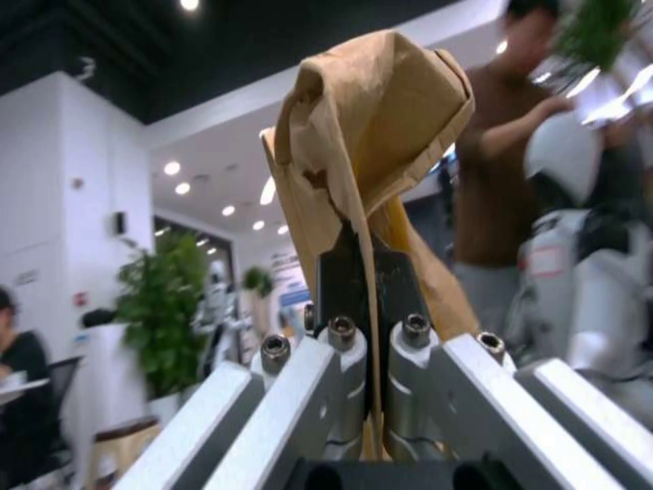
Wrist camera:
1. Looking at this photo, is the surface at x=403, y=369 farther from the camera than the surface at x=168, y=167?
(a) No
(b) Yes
a
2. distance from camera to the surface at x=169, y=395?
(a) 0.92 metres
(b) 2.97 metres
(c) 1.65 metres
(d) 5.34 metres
b
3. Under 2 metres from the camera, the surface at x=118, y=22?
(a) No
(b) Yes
a
